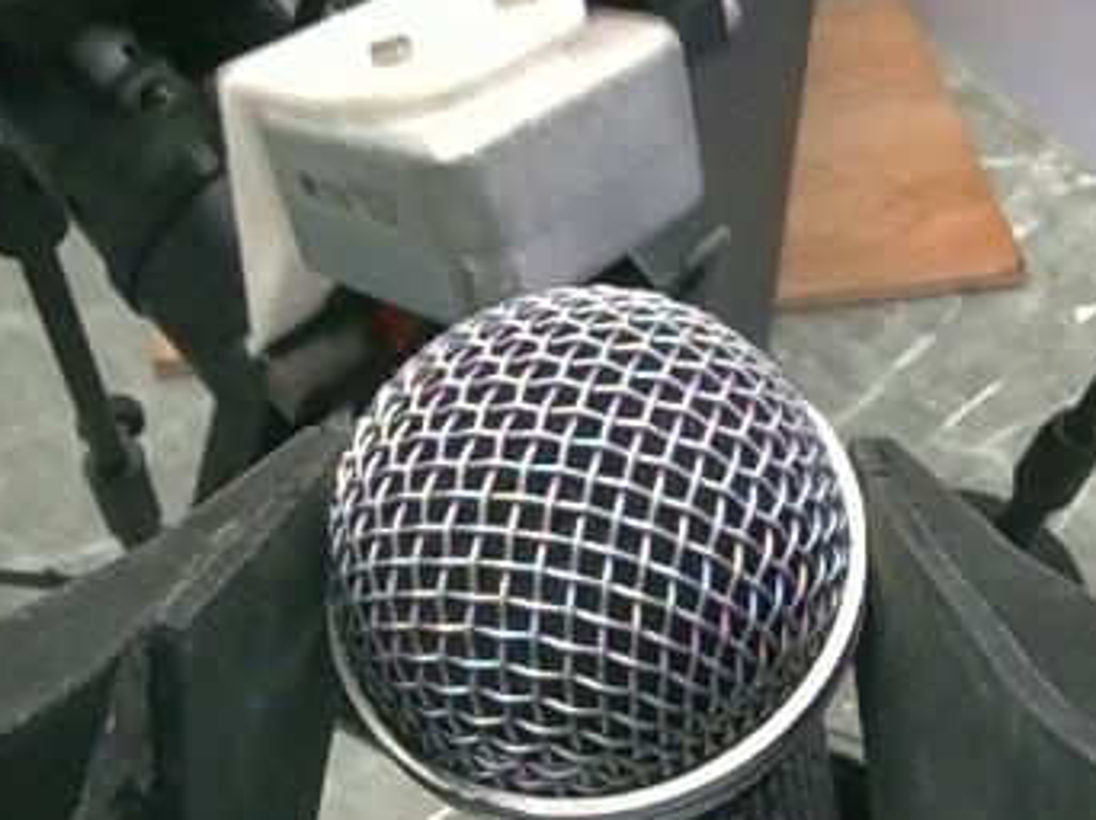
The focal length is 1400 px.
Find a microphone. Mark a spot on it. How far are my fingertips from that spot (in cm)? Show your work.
Where the fingertips would meet: at (599, 466), depth ~ 14.9 cm
Microphone: at (594, 523), depth ~ 12.0 cm
Forward = object depth - fingertip depth = 12.0 - 14.9 = -2.9 cm
Right of the fingertips ~ 0.1 cm
Down from the fingertips ~ 0.1 cm
Straight-line distance = sqrt(forward**2 + right**2 + down**2) = sqrt((-2.9)**2 + 0.1**2 + 0.1**2) = 2.9 cm
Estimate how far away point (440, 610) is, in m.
0.120
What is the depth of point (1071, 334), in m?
0.722
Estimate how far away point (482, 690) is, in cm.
11.8
